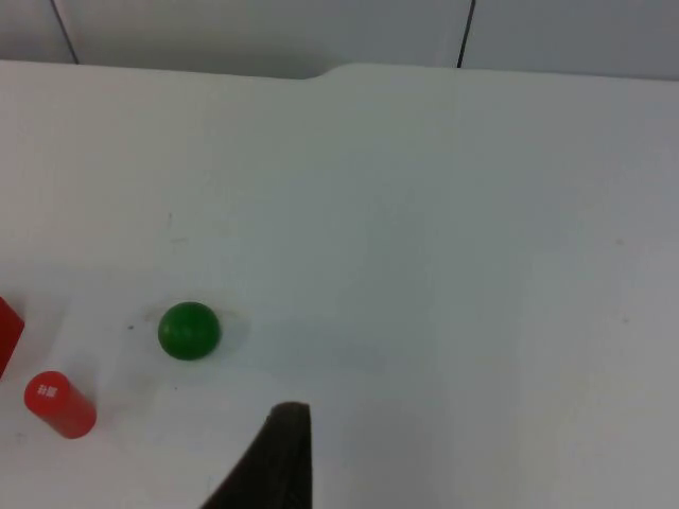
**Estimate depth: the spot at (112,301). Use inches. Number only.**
20

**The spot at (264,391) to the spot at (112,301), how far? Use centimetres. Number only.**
14

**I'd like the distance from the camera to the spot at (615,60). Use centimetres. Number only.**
64

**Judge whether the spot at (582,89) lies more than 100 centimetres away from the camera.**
no

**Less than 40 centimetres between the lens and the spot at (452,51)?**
no

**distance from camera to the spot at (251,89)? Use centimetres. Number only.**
64

